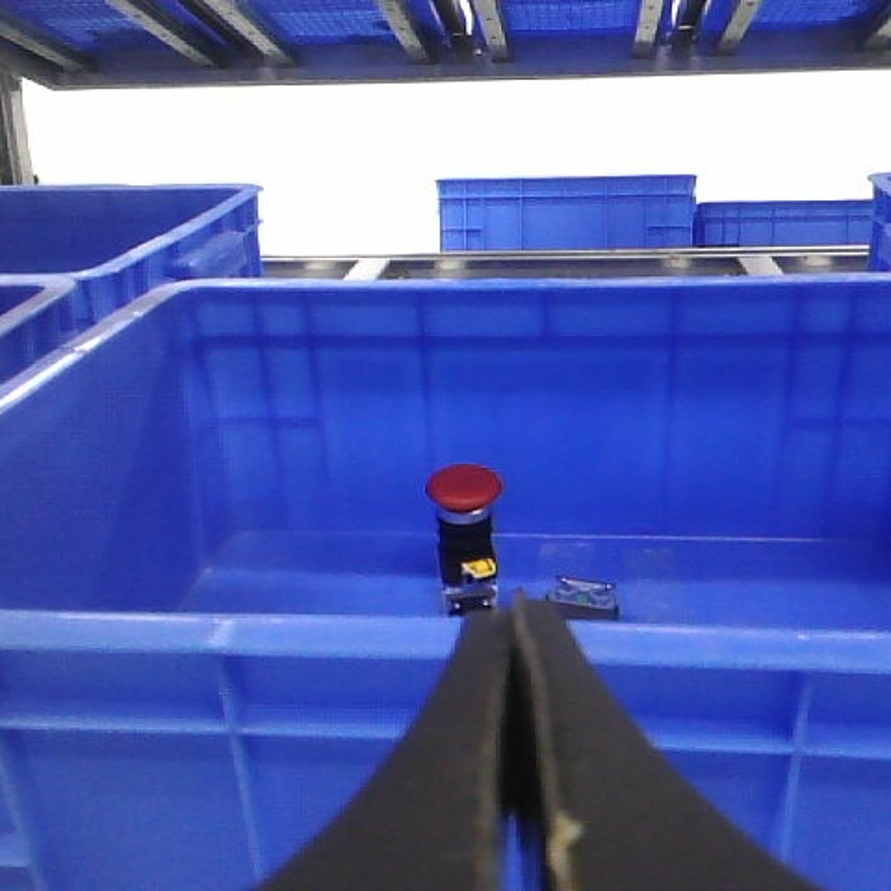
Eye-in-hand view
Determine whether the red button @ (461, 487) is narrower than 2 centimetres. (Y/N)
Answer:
N
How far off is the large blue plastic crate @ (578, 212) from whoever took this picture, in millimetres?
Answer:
1440
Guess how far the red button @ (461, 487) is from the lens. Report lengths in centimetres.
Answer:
45.8
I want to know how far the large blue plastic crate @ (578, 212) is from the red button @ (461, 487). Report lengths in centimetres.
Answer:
105.8
